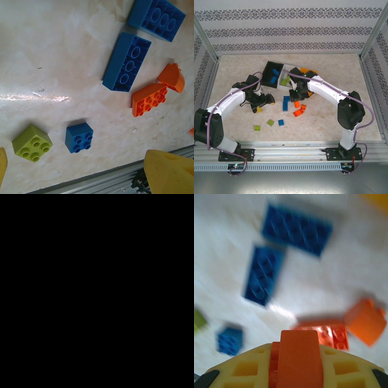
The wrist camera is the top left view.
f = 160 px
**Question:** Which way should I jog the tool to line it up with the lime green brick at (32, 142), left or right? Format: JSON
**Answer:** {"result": "left"}

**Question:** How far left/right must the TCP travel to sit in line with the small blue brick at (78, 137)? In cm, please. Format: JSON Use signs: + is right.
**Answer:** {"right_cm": 0.4}

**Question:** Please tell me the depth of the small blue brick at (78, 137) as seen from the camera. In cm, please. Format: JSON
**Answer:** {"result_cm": 20.7}

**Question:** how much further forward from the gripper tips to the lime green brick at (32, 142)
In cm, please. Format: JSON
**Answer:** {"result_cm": 6.3}

